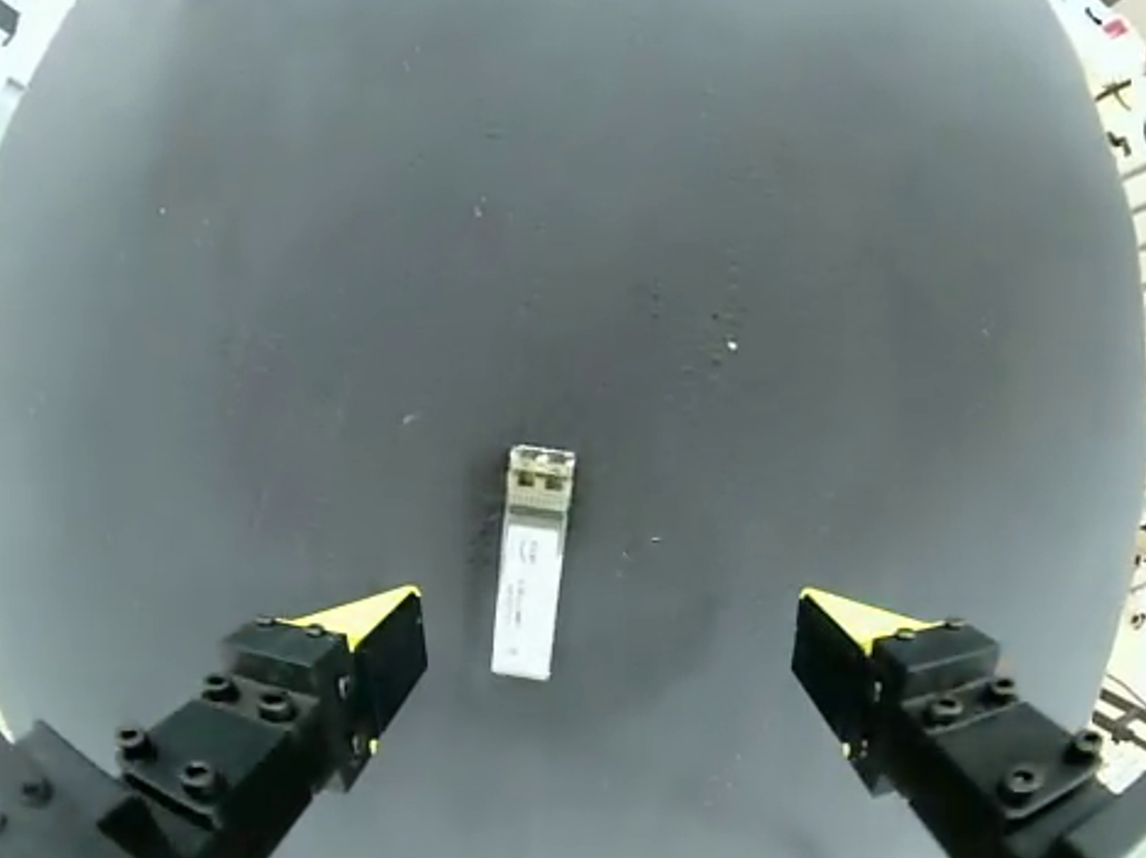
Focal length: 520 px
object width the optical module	0.015 metres
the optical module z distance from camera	0.114 metres
